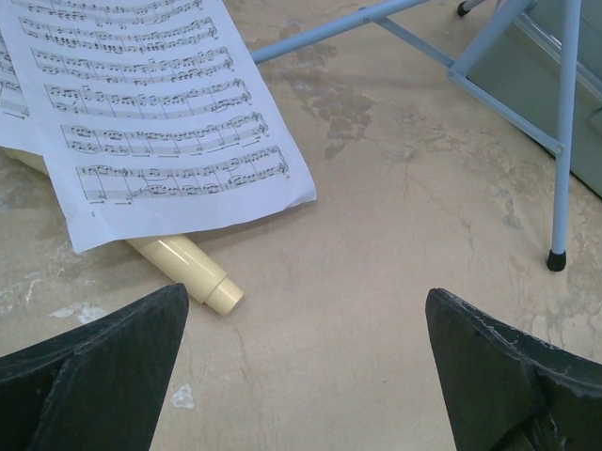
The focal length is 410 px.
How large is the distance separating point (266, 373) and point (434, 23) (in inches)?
22.11

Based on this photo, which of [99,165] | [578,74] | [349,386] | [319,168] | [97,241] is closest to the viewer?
[97,241]

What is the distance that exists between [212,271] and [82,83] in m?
0.196

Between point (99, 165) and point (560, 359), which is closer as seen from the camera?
point (560, 359)

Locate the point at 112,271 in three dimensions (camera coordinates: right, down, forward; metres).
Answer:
(-0.147, 0.036, 0.325)

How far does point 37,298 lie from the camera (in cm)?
30.2

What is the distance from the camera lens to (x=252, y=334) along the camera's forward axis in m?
0.338

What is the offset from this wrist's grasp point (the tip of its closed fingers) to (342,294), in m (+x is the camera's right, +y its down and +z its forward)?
(0.038, 0.040, 0.230)

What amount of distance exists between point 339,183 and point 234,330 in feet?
0.610

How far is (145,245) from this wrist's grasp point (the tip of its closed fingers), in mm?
203

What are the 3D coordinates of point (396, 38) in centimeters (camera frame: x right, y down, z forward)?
(13.5, -26.4, 56.3)

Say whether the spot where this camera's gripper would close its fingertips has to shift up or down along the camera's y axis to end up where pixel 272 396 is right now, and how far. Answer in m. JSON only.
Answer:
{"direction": "down", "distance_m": 0.111}

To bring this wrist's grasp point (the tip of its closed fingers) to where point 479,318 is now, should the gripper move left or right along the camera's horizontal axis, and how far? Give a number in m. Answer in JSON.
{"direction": "right", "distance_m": 0.046}

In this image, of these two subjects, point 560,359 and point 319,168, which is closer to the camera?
point 560,359

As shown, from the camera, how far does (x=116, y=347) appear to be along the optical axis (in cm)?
9.9

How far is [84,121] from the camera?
32.6cm

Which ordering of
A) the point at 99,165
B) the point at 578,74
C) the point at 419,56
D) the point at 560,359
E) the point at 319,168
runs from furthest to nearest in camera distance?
the point at 419,56
the point at 578,74
the point at 319,168
the point at 99,165
the point at 560,359

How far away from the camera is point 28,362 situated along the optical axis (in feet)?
0.268

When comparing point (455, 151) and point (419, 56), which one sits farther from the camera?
point (419, 56)

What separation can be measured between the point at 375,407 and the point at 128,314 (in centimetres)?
29.1

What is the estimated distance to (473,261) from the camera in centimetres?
44.4

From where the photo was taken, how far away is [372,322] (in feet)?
1.233

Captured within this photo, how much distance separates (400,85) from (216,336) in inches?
15.40

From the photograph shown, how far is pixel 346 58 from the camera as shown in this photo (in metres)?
0.513

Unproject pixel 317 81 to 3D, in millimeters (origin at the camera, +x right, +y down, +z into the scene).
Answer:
(20, -170, 480)

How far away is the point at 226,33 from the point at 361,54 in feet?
0.613

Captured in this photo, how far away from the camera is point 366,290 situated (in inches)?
15.25
